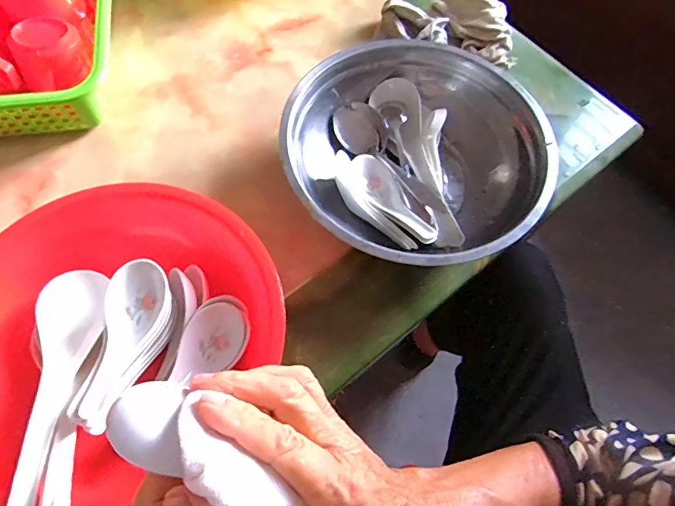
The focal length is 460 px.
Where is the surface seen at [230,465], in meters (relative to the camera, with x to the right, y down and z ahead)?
(-0.047, 0.093, 0.203)

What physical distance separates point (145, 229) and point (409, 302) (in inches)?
10.06

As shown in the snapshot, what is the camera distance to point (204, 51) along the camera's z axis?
0.575 meters

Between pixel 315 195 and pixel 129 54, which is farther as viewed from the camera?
pixel 129 54

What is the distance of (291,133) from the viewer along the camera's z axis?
450mm

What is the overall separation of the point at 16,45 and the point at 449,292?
48.8 centimetres

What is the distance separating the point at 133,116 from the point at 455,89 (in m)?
0.359

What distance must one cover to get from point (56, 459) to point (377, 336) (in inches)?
10.90

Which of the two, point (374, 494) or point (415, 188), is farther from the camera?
point (415, 188)

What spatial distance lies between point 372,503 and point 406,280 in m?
0.266

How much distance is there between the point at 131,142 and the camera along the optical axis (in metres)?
0.509

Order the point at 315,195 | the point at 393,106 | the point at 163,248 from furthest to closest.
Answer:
the point at 393,106, the point at 315,195, the point at 163,248

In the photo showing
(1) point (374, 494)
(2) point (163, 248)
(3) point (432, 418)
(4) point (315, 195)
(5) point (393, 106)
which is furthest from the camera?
(3) point (432, 418)

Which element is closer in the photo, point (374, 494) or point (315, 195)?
point (374, 494)

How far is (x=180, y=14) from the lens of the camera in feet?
1.972

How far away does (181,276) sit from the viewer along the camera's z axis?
397 millimetres

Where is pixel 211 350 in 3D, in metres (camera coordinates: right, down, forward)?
(-0.106, 0.082, 0.388)

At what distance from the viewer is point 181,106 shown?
537mm

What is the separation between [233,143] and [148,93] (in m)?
0.128

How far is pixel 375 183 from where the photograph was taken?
1.600 ft

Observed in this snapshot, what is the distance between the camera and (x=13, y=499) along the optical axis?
0.291 meters

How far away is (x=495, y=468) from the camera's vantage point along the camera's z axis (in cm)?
30.4

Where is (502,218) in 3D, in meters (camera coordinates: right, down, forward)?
(0.163, -0.034, 0.457)
